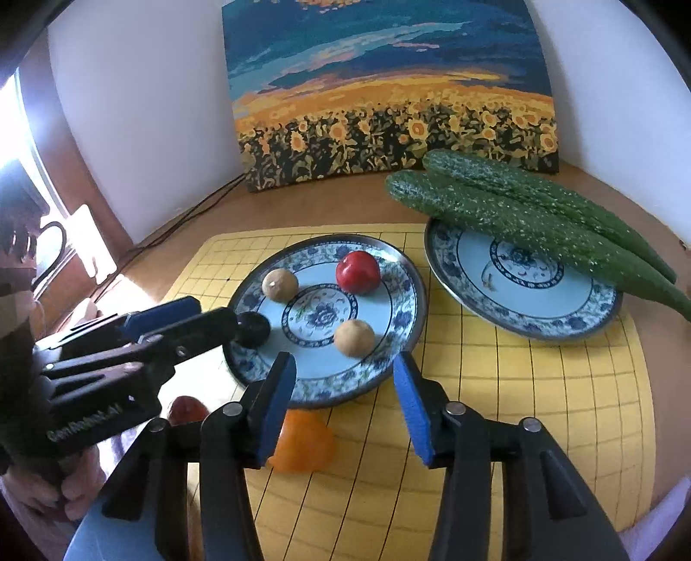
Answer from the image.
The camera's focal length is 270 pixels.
Could you work out the distance between the point at <309, 119> and the point at <196, 312> in mm?
Answer: 309
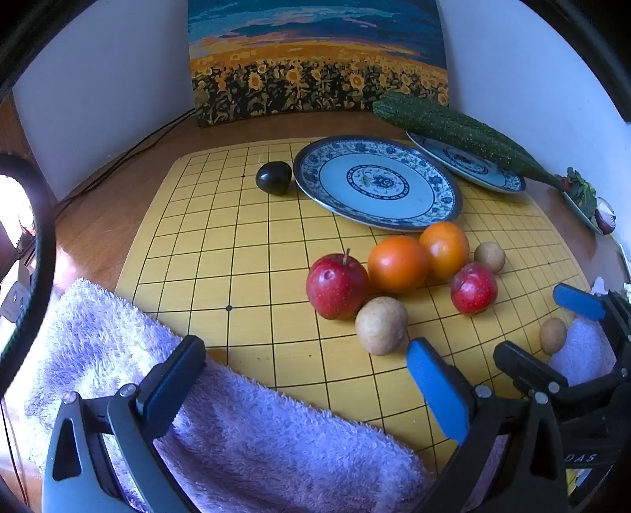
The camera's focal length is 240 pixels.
Could you work out the distance between the point at <430, 186> and the point at <396, 80> in mm?
Answer: 305
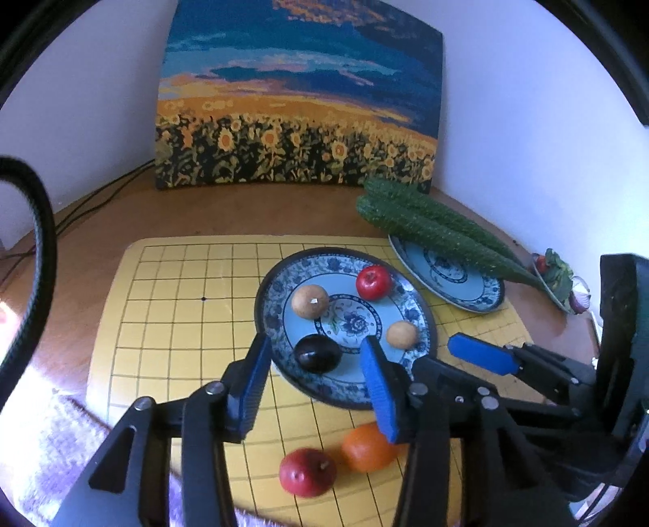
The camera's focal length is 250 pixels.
Could you work out the distance between the point at <246, 295> and the point at <451, 116> in mm?
Answer: 542
